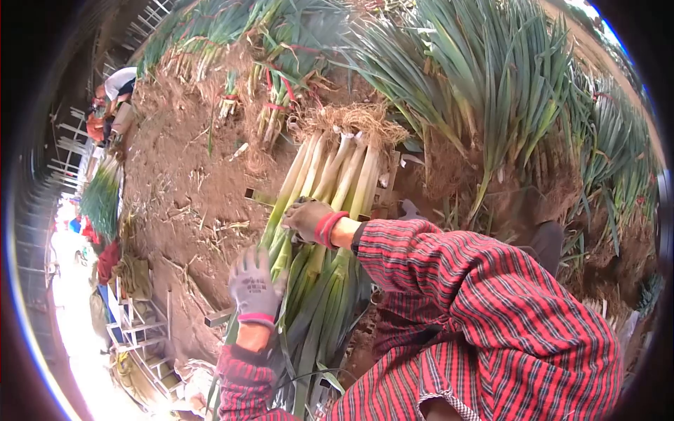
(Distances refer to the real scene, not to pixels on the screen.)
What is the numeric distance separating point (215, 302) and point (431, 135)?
1300 mm

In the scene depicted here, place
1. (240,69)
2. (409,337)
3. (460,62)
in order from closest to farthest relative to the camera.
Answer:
(409,337) < (460,62) < (240,69)

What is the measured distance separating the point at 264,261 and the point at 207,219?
36.33 inches

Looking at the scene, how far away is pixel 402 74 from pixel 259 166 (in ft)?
2.556

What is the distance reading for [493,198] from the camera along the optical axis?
672 mm

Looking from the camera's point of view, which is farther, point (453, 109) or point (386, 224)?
point (453, 109)

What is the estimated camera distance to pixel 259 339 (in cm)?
29.9

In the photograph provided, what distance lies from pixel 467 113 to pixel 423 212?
43.2 centimetres

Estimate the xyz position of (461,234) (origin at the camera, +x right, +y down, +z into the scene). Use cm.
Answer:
(16.1, 1.4, 26.8)

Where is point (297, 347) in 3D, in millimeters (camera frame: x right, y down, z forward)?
(-108, 283, 428)

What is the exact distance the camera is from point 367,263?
33.3cm

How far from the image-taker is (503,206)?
67.0 cm

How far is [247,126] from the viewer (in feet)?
3.346

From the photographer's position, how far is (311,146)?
0.585m

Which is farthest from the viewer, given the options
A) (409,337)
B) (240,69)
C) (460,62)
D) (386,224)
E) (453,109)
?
(240,69)

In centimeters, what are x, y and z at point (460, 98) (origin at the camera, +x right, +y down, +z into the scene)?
(43.7, -47.3, 62.5)

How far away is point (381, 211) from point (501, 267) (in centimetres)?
46.6

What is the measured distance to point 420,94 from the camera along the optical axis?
681mm

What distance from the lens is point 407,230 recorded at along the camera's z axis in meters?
0.295

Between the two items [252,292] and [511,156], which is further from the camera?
[511,156]

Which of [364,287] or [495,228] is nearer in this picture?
[364,287]

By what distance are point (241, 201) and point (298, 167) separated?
56.5 centimetres

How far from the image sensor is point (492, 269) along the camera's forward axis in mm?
202
